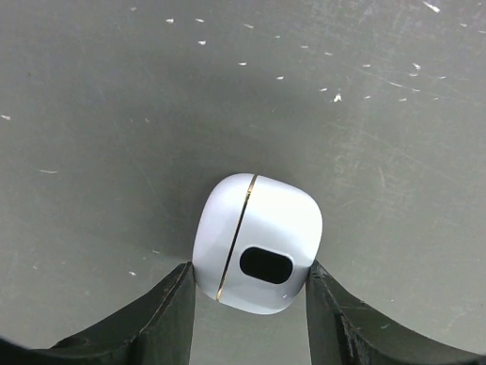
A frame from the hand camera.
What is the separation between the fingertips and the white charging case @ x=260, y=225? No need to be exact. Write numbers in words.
Three centimetres

